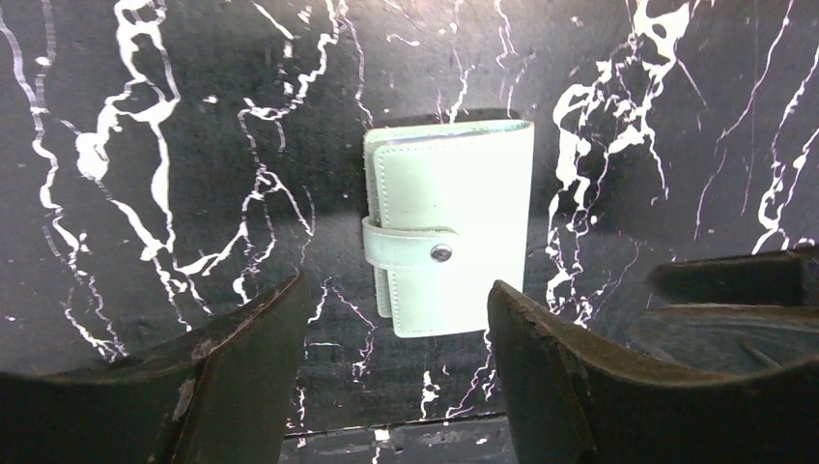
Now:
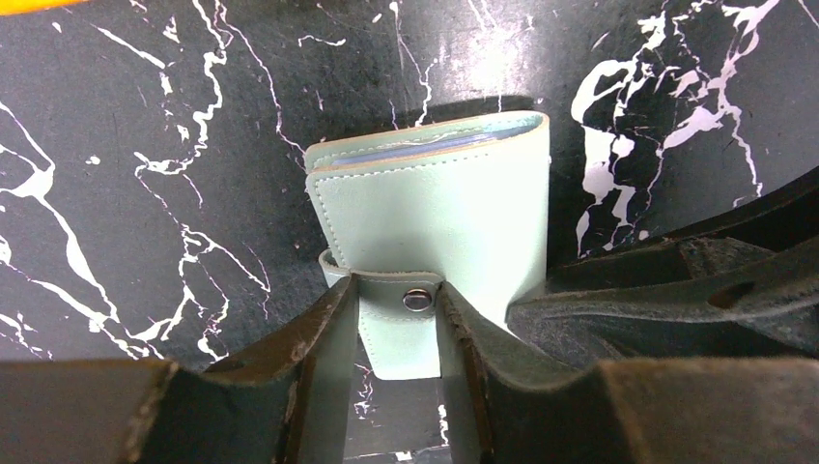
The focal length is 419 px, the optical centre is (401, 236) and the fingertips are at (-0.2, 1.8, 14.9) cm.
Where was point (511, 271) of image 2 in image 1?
[503, 235]
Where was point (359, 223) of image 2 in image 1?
[406, 189]
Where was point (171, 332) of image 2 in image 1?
[214, 267]
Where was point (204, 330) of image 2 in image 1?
[244, 268]
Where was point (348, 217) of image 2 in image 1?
[398, 184]
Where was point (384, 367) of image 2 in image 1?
[404, 321]
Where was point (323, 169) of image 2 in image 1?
[387, 144]
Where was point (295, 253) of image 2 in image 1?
[342, 202]
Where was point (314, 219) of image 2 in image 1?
[364, 174]
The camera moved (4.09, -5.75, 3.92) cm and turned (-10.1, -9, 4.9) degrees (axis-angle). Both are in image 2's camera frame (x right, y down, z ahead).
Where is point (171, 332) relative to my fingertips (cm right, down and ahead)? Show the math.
In image 1: (214, 267)
Lens distortion: small
Without the rotation = (214, 267) rotated by (10.1, 9, -4.9) degrees = (288, 206)
Shift in y = 206 − 332 = -126 px
Pixels from centre = 206 − 236 = -30 px
Depth = (focal length × move down − pixels from centre × move ahead) ÷ shift = (419 × (-5.75) − (-30) × 3.92) ÷ (-126) = (-2409.25 − (-117.6)) ÷ (-126) = -2291.65 ÷ (-126) = 18.2 cm
Right of the camera = (x − centre x) × depth ÷ focal length = (171 − 401) × 18.2 ÷ 419 = -10.0 cm
Down from the camera = (y − centre y) × depth ÷ focal length = (332 − 236) × 18.2 ÷ 419 = 4.2 cm
From the fingertips = (right, down, depth) − fingertips = (-10.0, 4.2, 18.2) − (-0.2, 1.8, 14.9) = (-9.8, 2.4, 3.3) cm
If I closed now, would that point be between the fingertips? no
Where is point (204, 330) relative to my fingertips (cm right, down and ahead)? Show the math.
In image 1: (244, 268)
Lens distortion: small
Without the rotation = (244, 268) rotated by (10.1, 9, -4.9) degrees = (316, 204)
Shift in y = 204 − 330 = -126 px
Pixels from centre = 204 − 236 = -32 px
Depth = (focal length × move down − pixels from centre × move ahead) ÷ shift = (419 × (-5.75) − (-32) × 3.92) ÷ (-126) = (-2409.25 − (-125.44)) ÷ (-126) = -2283.81 ÷ (-126) = 18.1 cm
Right of the camera = (x − centre x) × depth ÷ focal length = (204 − 401) × 18.1 ÷ 419 = -8.5 cm
Down from the camera = (y − centre y) × depth ÷ focal length = (330 − 236) × 18.1 ÷ 419 = 4.1 cm
From the fingertips = (right, down, depth) − fingertips = (-8.5, 4.1, 18.1) − (-0.2, 1.8, 14.9) = (-8.3, 2.3, 3.2) cm
If I closed now, would that point be between the fingertips? no
